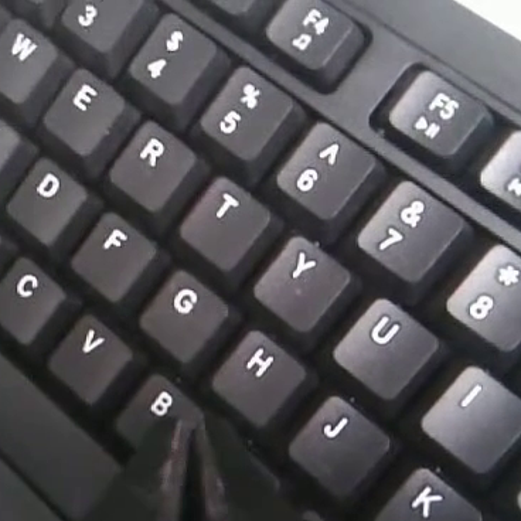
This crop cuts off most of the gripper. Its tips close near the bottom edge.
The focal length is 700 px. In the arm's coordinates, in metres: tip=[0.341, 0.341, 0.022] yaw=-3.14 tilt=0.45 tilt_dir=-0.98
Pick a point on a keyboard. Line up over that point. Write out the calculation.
Keyboard: pixel (51, 225)
Going straight down, the gripper lands at: (209, 484)
Error right in the image ≈ -0.035 m
Error up in the image ≈ 0.052 m
Image right, in the arm's axes = (cos(yaw), sin(yaw)) = (cos(-3.14), sin(-3.14)) = (-1.000, -0.002)
Image up, in the arm's axes = (-sin(yaw), cos(yaw)) = (0.002, -1.000)
Move = error right × image right + error up × image up = -0.035 × (-1.000, -0.002) + 0.052 × (0.002, -1.000) = (0.035, -0.052) m
Target = tip + move = (0.341, 0.341) + (0.035, -0.052) = (0.376, 0.289) m
Length of the move = √(0.035² + (-0.052)²) = 0.063 m
Lined up before the move (within 0.02 m)? 0.063 ≥ 0.02, so no
